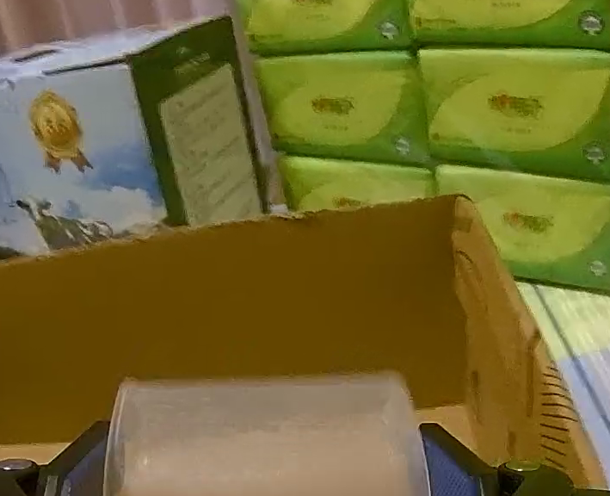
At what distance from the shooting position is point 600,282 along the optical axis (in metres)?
0.40

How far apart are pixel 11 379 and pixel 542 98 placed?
1.146 ft

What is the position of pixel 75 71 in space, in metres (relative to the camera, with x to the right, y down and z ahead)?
(-0.136, -0.108, 0.360)

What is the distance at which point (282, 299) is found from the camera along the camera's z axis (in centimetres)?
30.8

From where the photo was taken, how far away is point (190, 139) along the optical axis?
40.2 cm

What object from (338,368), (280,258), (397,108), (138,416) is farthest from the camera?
(397,108)

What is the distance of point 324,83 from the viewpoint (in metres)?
0.44

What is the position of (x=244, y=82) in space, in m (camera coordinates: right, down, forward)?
(-0.045, -0.125, 0.476)

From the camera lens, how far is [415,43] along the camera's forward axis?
39.1 centimetres

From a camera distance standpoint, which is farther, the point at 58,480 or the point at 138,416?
the point at 138,416

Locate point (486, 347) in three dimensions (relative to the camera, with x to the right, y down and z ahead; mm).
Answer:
(72, 39, 246)

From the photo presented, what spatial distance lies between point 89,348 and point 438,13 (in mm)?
281

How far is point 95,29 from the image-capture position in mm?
1261

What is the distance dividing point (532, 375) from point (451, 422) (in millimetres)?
160

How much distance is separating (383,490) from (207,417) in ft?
0.12

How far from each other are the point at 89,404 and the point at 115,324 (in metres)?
0.06

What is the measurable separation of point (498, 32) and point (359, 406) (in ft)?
0.98

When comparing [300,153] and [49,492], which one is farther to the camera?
[300,153]

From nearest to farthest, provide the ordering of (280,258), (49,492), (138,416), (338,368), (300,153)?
(49,492), (138,416), (280,258), (338,368), (300,153)

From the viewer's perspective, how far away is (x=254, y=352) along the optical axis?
32.4 centimetres

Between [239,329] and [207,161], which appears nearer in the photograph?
[239,329]

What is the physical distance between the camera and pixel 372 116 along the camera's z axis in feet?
1.42

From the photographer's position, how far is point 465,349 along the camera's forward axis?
12.73 inches
